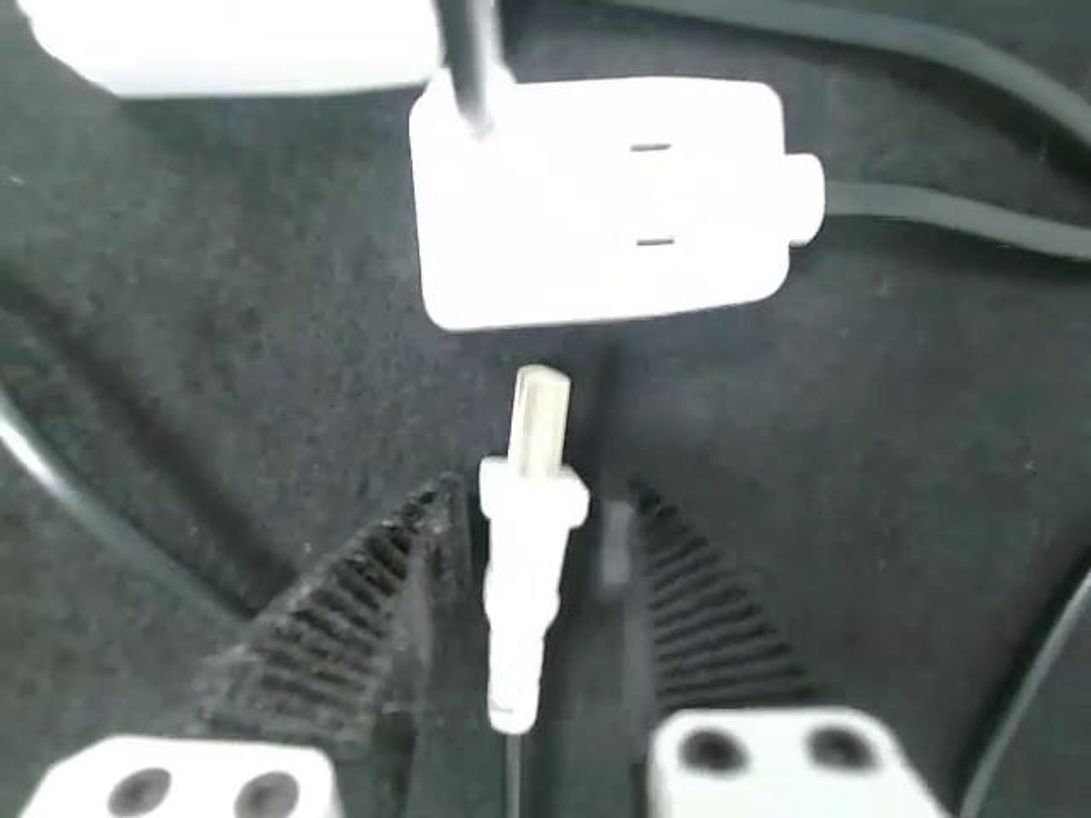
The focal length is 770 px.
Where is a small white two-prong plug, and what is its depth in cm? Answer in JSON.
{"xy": [525, 556], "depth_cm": 11.1}
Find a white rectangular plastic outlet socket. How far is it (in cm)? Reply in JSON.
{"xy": [580, 205], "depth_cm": 10.4}
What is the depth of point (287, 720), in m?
0.082
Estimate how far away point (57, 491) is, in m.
0.118
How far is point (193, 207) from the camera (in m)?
0.117
